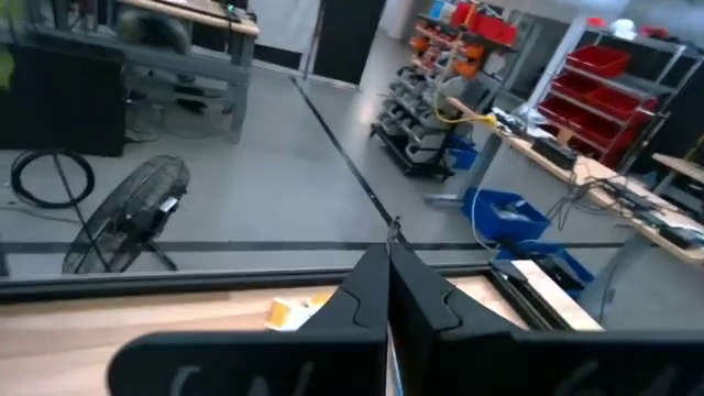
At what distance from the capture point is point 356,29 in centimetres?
465.6

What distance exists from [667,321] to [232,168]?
307.1 centimetres

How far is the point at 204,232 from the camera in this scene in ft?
5.88

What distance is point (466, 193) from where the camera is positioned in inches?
116.91

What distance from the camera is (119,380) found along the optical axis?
0.04 meters

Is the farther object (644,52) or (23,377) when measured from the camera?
(644,52)

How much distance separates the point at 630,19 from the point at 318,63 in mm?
3815

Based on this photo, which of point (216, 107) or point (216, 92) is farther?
point (216, 107)

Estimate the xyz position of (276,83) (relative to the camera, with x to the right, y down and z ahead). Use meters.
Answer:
(-0.945, -1.426, 4.288)

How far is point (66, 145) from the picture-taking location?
190.0cm

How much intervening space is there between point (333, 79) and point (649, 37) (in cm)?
370.2

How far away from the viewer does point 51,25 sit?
2084 mm

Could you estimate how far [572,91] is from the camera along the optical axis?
4.30 metres

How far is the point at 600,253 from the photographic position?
2943mm

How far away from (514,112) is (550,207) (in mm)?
1175

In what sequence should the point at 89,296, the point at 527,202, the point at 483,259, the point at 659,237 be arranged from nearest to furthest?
the point at 89,296
the point at 659,237
the point at 483,259
the point at 527,202

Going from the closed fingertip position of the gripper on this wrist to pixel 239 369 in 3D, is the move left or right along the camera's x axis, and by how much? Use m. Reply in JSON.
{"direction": "left", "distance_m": 0.021}

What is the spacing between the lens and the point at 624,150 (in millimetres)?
3981

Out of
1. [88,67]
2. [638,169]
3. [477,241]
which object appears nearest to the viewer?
[88,67]

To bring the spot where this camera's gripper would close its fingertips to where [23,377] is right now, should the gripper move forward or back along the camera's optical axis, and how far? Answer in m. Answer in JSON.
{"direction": "forward", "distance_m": 0.224}

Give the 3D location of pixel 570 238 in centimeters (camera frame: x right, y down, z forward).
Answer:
(182.6, 31.3, 299.8)

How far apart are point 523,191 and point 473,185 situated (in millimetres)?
764

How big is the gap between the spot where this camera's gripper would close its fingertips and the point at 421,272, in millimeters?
27

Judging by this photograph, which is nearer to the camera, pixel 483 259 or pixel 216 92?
pixel 483 259

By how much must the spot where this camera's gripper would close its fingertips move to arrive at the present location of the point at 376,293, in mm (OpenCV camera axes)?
(-6, 0, -36)

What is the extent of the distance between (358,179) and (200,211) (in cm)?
127.4

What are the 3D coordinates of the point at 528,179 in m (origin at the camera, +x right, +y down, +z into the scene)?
(1.820, -0.225, 3.719)
